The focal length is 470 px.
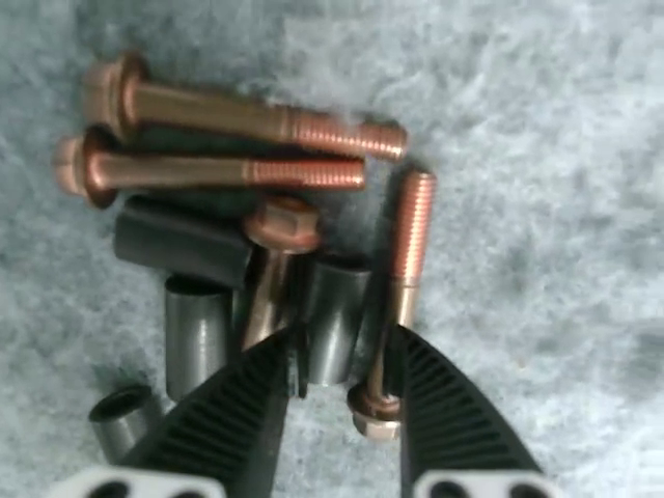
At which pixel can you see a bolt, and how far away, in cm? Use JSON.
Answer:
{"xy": [407, 250], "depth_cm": 11.9}

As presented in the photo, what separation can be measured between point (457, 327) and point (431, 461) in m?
0.052

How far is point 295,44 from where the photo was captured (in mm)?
111

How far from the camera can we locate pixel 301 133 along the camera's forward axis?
109 mm

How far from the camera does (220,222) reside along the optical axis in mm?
118

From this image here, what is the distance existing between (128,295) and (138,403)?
33 millimetres

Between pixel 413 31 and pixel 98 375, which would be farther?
pixel 98 375

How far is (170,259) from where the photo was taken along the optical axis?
0.116m

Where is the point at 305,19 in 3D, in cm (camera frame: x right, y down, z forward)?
(-0.9, -5.3, 10.9)

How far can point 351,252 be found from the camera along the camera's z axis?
127 mm

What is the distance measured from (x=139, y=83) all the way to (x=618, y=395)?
150 millimetres

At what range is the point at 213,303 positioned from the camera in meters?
0.120

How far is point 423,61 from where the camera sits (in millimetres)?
111

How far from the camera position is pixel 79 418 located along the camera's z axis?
15.0 cm

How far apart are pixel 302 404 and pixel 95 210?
0.081 meters

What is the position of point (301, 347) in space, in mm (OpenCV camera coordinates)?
(-10, 24, 114)
